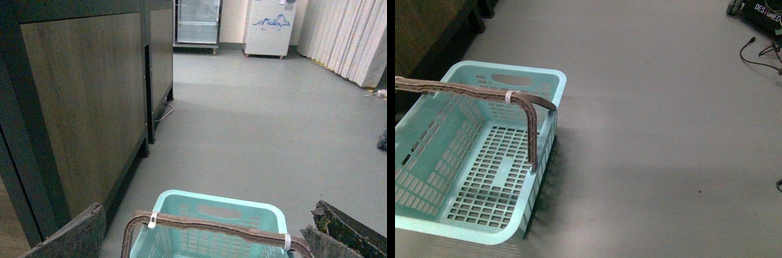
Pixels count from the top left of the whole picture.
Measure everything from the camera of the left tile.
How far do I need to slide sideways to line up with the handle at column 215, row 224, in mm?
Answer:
That's 37 mm right.
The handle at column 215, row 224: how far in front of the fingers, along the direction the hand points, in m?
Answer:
0.192 m along the approach axis.
